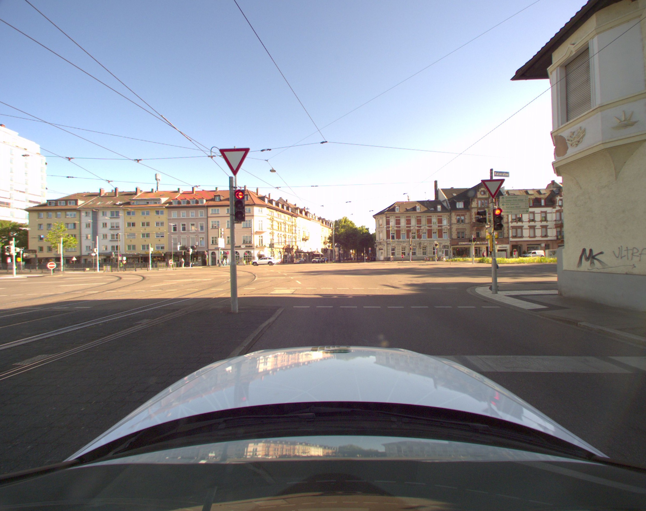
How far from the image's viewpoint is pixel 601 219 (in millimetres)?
6513

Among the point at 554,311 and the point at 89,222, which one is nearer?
the point at 554,311

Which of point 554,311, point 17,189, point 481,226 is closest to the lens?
point 554,311

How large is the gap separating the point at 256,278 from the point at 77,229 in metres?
70.5

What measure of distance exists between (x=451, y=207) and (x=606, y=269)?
56.3m

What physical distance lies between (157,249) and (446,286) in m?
66.7

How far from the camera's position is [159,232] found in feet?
192

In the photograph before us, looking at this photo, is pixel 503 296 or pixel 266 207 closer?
pixel 503 296

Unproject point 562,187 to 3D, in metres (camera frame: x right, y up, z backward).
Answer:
(7.19, 2.01, -7.40)

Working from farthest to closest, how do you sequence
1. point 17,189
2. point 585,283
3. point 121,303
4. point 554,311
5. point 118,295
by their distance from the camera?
point 17,189 → point 118,295 → point 121,303 → point 585,283 → point 554,311

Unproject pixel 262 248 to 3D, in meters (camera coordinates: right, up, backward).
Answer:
(-15.80, 1.27, -58.87)

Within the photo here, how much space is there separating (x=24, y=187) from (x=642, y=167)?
12864 centimetres

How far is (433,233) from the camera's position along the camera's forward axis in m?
57.4

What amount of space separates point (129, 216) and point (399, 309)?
7262 cm

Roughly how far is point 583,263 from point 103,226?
8082cm

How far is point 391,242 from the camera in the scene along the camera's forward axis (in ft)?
188

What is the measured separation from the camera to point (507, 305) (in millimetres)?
7162

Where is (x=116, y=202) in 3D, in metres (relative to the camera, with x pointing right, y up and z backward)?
(-51.76, 12.35, -59.34)

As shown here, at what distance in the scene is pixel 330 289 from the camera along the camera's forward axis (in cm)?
1042

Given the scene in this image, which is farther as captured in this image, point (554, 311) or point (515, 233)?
point (515, 233)

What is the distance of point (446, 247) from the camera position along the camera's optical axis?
188 ft

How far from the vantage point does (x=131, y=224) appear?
6141cm

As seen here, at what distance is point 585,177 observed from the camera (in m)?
6.78
